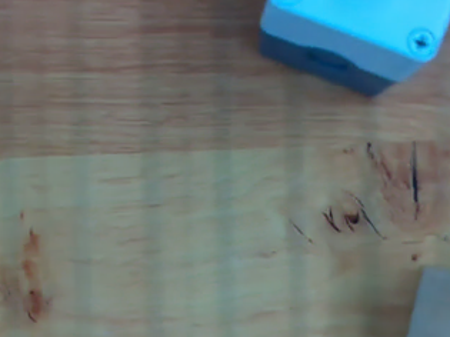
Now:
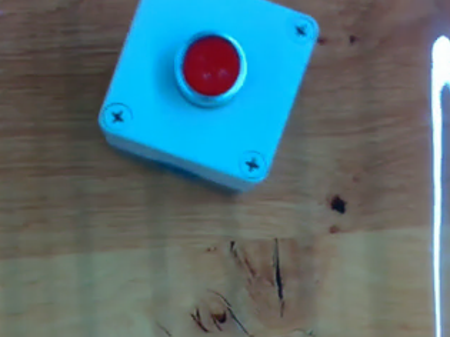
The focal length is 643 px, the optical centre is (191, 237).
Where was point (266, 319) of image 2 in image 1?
[400, 221]
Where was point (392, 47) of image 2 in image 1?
out of view
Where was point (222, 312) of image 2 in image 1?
[355, 212]
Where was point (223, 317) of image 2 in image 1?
[356, 218]
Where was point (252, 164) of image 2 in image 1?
[421, 43]
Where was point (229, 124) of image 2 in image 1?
[399, 1]
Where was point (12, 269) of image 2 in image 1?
[152, 162]
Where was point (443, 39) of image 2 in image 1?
out of view
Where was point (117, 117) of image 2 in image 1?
out of view
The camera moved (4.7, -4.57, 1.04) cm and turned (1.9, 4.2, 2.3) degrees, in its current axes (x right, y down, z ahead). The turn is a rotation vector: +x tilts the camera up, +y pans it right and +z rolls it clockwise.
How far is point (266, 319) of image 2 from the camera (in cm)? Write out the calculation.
Match in image 1: (400, 221)
Lens distortion: small
With the camera's turn undone = (400, 221) rotated by (-1.9, -4.2, -2.3) degrees = (349, 235)
Parallax in y = 235 − 319 = -84 px
Pixels from centre = 235 − 237 = -2 px
Depth = (focal length × move down − pixels from centre × move ahead) ÷ parallax = (643 × (-4.57) − (-2) × 1.04) ÷ (-84) = (-2938.51 − (-2.08)) ÷ (-84) = -2936.43 ÷ (-84) = 35.0 cm
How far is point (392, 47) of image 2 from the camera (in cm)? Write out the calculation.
Match in image 1: out of view, so can't triangulate
Estimated depth ≈ 35.8 cm
